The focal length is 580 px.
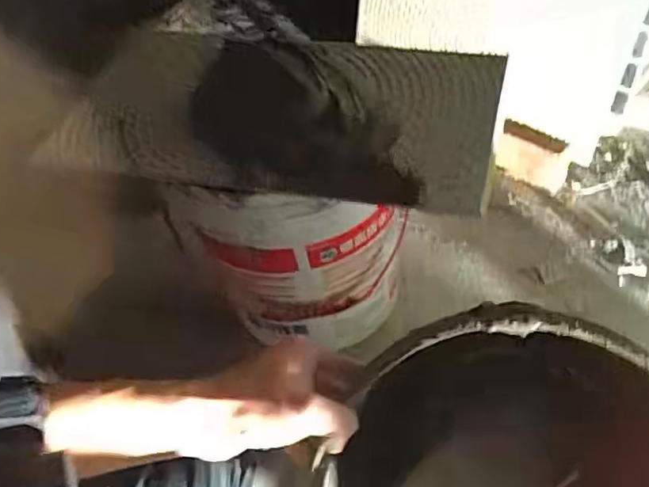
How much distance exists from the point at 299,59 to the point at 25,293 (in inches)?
16.31

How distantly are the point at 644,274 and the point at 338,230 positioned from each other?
56.2 centimetres

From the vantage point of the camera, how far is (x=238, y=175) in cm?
68.6

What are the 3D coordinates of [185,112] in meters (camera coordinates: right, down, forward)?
(-0.161, -0.152, 0.748)

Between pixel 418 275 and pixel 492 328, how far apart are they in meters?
0.564

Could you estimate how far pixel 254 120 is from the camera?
709 millimetres

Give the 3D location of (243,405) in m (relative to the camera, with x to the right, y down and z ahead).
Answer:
(-0.051, 0.107, 0.379)

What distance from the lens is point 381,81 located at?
76.5 cm

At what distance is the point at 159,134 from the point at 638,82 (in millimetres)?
884

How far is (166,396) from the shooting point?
1.242ft

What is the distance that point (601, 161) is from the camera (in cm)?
112.6

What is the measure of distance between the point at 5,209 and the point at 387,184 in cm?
40.8

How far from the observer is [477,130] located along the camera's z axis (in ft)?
2.226

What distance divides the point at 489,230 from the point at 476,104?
1.203 ft

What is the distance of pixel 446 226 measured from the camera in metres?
1.054

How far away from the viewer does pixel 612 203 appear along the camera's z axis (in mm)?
1054

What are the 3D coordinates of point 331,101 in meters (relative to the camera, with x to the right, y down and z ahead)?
(0.013, -0.152, 0.670)

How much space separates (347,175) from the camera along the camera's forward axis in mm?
649
